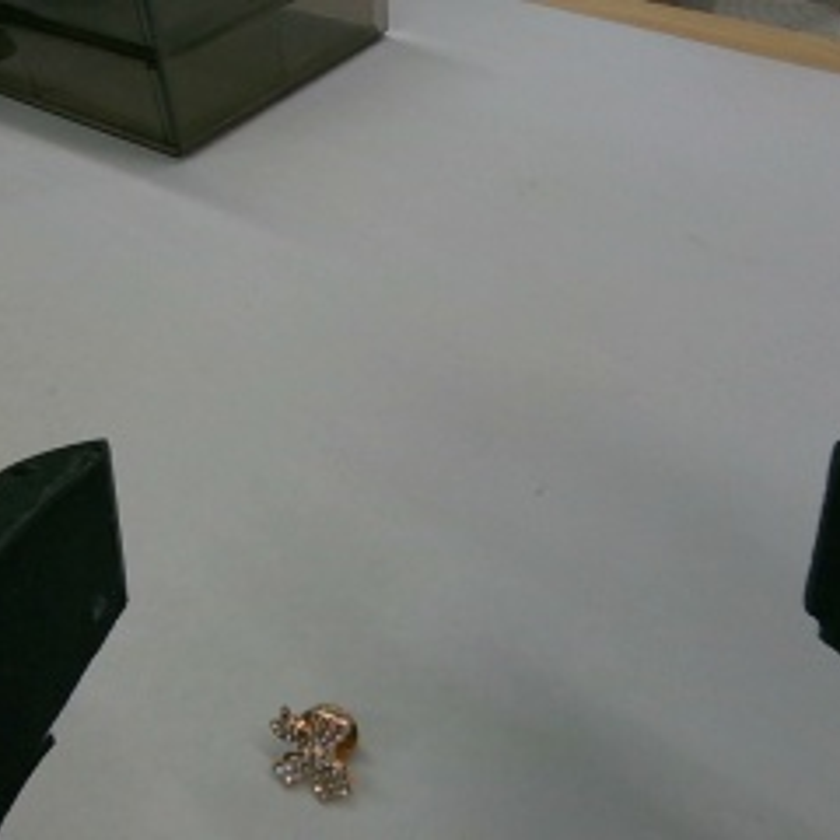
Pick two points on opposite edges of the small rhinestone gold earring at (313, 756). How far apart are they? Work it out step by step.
Real size ≈ 1.4 cm
Edge pixels: (313, 708), (313, 792)
Size in pixels = 792 - 708 = 84 px
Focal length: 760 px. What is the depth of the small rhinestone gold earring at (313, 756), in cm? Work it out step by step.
Depth = focal length × real size / size in pixels = 760 × 1.4 / 84 = 12.7 cm
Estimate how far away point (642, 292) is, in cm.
21.9
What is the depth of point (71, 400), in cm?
19.3
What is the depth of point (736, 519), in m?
0.166
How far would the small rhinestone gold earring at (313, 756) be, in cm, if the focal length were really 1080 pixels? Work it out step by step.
Depth = focal length × real size / size in pixels = 1080 × 1.4 / 84 = 18.0 cm
